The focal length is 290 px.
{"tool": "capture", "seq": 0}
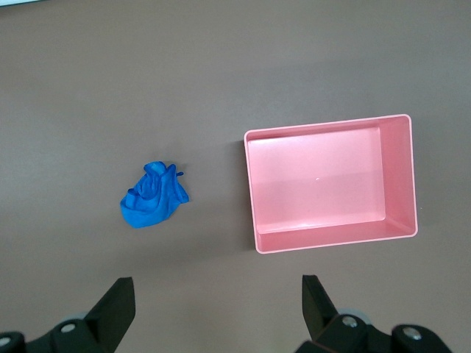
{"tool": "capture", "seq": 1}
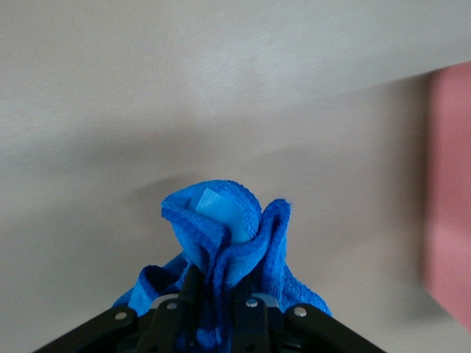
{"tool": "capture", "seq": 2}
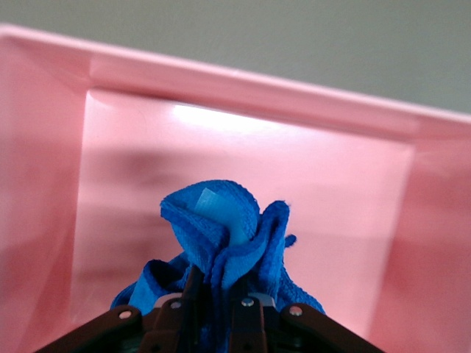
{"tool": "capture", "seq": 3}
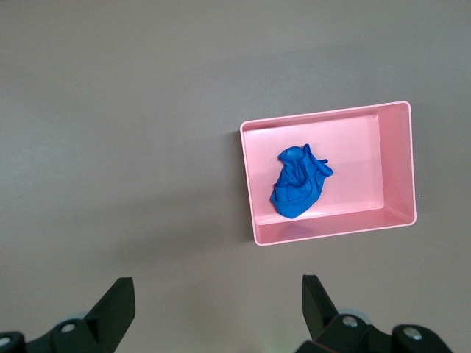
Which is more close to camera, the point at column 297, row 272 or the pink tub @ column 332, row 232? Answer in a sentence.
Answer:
Looking at the point at column 297, row 272 and the pink tub @ column 332, row 232, what sits nearer the lens is the pink tub @ column 332, row 232.
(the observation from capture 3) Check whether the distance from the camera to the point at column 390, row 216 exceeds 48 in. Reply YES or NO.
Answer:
NO
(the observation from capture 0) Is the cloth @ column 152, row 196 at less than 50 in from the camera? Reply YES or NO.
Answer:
YES
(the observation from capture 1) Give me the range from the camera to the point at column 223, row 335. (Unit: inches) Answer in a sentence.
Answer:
The point at column 223, row 335 lies at roughly 4.6 in from the camera.
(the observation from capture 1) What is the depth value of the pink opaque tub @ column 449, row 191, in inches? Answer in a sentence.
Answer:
The picture puts the pink opaque tub @ column 449, row 191 at a depth of 9.0 in.
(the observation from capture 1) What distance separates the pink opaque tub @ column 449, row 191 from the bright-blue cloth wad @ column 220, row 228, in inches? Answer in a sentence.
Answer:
The actual distance between the pink opaque tub @ column 449, row 191 and the bright-blue cloth wad @ column 220, row 228 is close to 8.1 in.
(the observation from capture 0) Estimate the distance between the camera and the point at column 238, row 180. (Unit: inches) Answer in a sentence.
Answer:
The scene depth at the point at column 238, row 180 is 25.2 in.
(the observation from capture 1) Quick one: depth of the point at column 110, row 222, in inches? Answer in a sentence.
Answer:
The range from the camera to the point at column 110, row 222 is 8.6 in.
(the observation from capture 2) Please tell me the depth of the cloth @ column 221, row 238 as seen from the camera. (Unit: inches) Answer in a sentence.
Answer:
Looking through the camera, the cloth @ column 221, row 238 is about 5.2 in away.
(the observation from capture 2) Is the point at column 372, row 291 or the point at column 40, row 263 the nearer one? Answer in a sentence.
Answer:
Looking at the point at column 372, row 291 and the point at column 40, row 263, the camera sits closer to the point at column 40, row 263.
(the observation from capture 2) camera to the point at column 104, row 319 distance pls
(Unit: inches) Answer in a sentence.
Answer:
Along the camera's viewing axis, the point at column 104, row 319 is 4.2 in out.
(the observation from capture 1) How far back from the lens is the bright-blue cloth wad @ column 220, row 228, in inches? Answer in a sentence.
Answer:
Seen from the camera, the bright-blue cloth wad @ column 220, row 228 lies at a depth of 5.1 in.
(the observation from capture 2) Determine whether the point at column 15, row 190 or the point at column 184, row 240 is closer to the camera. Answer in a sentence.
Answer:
Between the point at column 184, row 240 and the point at column 15, row 190, the nearer to the camera turns out to be the point at column 184, row 240.
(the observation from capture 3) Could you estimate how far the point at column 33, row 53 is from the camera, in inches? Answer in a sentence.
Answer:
The estimated depth of the point at column 33, row 53 from the camera is 23.1 in.
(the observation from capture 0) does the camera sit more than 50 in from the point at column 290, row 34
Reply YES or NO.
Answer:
NO
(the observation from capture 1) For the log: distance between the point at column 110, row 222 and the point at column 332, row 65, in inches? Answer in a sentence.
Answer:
The point at column 110, row 222 and the point at column 332, row 65 sit about 8.0 in from each other.
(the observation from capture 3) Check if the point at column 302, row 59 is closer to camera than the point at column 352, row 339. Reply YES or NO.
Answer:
NO
